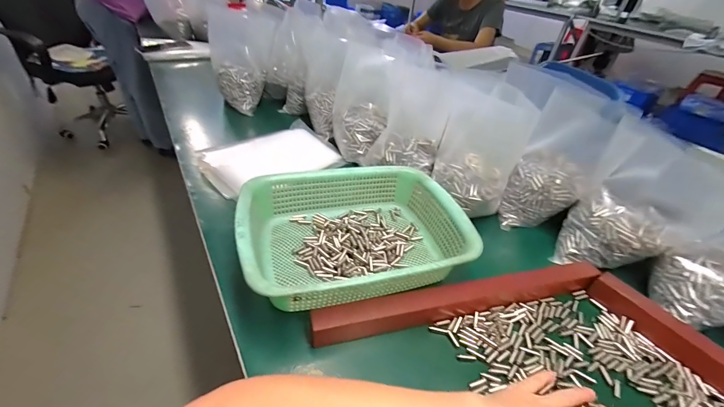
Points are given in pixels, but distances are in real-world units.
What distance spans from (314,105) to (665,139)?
24.00 inches

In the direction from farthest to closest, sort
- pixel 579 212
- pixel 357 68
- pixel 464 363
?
pixel 357 68 → pixel 579 212 → pixel 464 363

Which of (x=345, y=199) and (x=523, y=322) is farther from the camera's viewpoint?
(x=345, y=199)

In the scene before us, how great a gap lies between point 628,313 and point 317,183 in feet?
1.51

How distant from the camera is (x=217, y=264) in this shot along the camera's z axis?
1.397 feet

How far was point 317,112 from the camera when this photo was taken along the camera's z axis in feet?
2.33

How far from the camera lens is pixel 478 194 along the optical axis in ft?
1.60

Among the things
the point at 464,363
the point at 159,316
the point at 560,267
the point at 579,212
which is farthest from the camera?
the point at 159,316

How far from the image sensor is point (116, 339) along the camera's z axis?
1.35 meters

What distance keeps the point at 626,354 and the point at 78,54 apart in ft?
8.09

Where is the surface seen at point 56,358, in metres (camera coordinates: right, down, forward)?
(-1.244, 0.630, 1.249)

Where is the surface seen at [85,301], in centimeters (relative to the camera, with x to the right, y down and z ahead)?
(-117.3, 41.3, 130.0)

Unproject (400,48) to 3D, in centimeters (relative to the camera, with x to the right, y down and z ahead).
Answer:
(8.1, -32.4, 64.1)

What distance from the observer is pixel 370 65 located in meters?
0.60

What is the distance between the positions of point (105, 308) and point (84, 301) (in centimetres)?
8.1

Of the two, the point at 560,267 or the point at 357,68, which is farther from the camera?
the point at 357,68

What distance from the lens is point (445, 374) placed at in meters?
0.34

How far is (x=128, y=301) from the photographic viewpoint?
1379mm

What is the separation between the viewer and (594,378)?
1.138ft

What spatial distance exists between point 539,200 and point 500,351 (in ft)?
0.88

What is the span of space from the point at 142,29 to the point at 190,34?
1.003ft

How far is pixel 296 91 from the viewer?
762 mm

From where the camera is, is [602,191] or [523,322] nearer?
[523,322]
